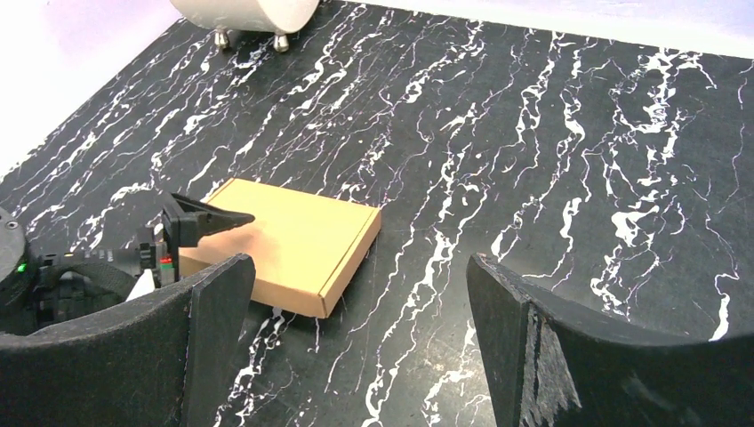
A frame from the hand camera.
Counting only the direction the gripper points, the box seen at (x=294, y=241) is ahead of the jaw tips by 15.0 centimetres.
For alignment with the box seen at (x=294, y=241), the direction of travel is left.
